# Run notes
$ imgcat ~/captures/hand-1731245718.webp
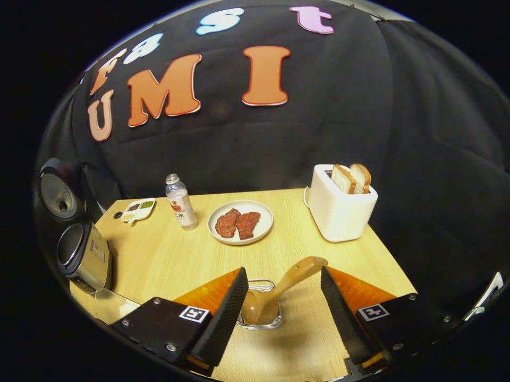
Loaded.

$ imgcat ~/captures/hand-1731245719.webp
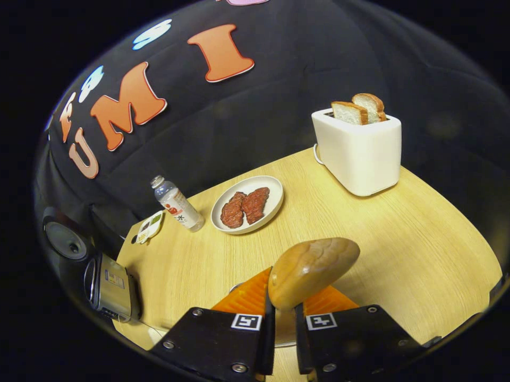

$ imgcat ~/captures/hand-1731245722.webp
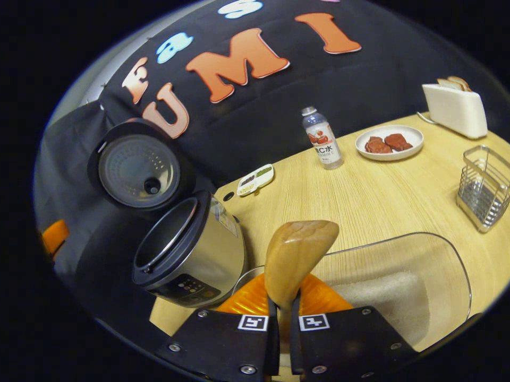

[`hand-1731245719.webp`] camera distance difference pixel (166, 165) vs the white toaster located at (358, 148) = 15.0 in
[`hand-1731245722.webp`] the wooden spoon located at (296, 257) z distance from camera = 3.1 in
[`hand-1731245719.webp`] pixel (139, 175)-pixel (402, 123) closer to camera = Pixel (402, 123)
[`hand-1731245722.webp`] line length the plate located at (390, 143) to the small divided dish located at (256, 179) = 18.4 in
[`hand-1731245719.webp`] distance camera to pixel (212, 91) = 17.6 in
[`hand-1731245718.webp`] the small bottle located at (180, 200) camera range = 17.8 in
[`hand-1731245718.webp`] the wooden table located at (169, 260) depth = 15.4 in
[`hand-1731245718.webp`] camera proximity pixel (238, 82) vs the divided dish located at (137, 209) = Pixel (238, 82)
